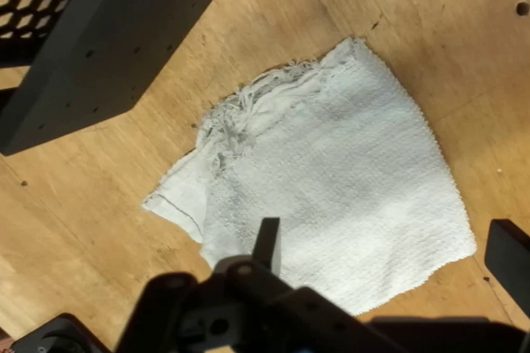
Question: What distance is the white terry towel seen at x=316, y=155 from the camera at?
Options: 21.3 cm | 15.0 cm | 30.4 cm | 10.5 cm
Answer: 30.4 cm

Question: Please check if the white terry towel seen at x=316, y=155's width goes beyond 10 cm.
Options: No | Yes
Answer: Yes

